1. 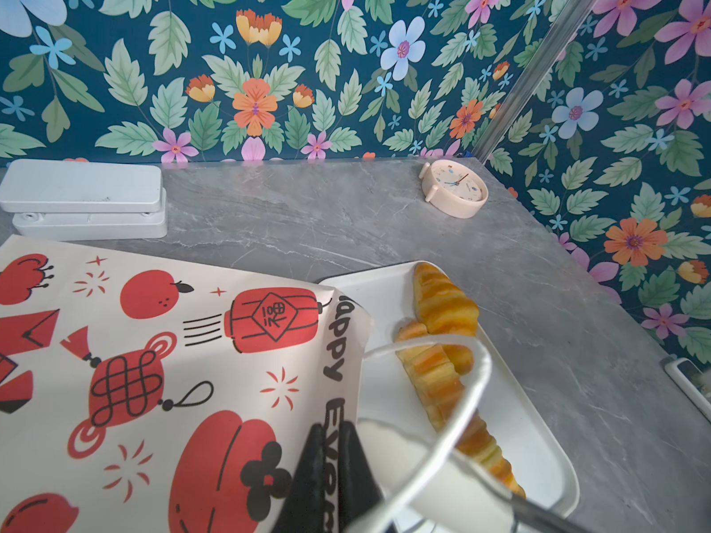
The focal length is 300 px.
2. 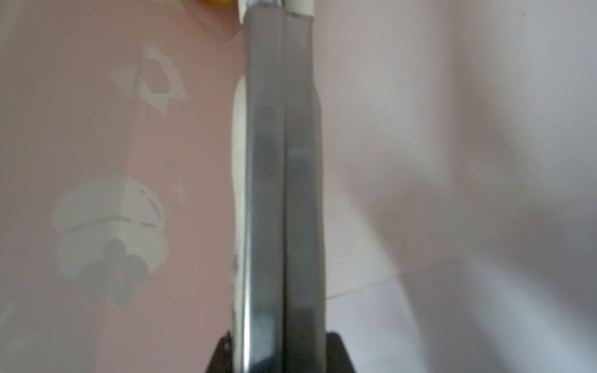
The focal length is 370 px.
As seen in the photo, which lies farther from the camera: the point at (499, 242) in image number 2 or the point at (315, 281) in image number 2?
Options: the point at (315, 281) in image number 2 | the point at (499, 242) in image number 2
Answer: the point at (499, 242) in image number 2
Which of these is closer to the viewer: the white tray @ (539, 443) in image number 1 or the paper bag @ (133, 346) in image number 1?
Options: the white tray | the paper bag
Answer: the paper bag
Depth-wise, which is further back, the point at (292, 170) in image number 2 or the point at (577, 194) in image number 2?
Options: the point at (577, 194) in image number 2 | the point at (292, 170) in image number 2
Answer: the point at (577, 194) in image number 2
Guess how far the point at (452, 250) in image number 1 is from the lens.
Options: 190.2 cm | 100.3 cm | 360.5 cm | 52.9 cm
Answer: 52.9 cm
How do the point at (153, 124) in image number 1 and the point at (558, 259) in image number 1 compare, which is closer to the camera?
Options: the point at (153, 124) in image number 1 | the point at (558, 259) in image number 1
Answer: the point at (153, 124) in image number 1
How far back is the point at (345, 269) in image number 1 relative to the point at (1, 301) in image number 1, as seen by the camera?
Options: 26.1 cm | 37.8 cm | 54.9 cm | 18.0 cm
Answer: 26.1 cm
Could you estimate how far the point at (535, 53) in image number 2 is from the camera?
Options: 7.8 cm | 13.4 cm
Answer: 13.4 cm
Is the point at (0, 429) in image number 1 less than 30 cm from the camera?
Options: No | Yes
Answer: Yes
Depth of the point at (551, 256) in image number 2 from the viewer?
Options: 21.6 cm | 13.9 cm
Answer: 13.9 cm
